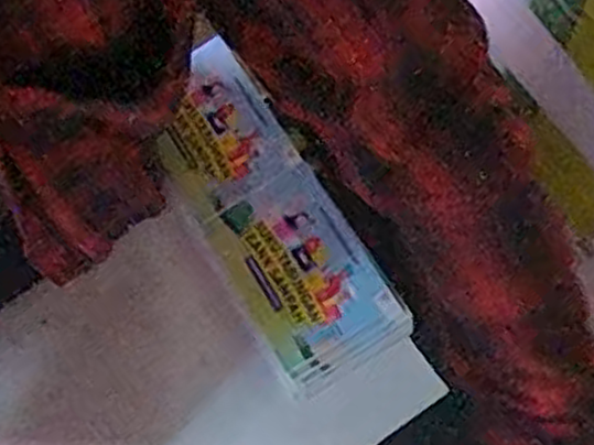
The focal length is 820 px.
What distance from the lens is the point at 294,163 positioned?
0.724m

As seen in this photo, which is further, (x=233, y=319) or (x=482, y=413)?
(x=233, y=319)

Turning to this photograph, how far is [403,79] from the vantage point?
394 millimetres

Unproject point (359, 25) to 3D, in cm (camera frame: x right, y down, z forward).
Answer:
(2.8, -8.7, 36.3)

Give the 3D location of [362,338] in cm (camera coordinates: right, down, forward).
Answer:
(5.3, 9.5, 67.1)

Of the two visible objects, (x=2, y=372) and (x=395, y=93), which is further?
(x=2, y=372)

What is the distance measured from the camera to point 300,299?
0.681 meters

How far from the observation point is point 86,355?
697 mm

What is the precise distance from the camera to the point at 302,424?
2.177 ft

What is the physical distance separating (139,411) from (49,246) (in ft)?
0.714

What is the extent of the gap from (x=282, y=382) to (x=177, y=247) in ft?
0.497

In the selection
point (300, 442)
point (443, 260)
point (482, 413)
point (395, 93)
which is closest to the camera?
point (395, 93)

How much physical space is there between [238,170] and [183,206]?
0.194ft

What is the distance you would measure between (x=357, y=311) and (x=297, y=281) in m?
0.057

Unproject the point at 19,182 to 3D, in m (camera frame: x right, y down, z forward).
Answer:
(-0.138, -0.020, 0.402)

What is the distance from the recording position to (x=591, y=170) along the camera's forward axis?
0.626 metres

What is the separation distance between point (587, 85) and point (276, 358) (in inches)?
12.55

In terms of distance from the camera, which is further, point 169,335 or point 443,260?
point 169,335

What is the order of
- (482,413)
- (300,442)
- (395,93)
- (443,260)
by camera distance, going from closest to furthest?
(395,93) < (443,260) < (482,413) < (300,442)

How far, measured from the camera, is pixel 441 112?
414 mm

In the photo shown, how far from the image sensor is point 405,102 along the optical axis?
399 millimetres

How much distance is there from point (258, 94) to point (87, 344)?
270 mm

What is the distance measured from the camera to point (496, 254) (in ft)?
1.449
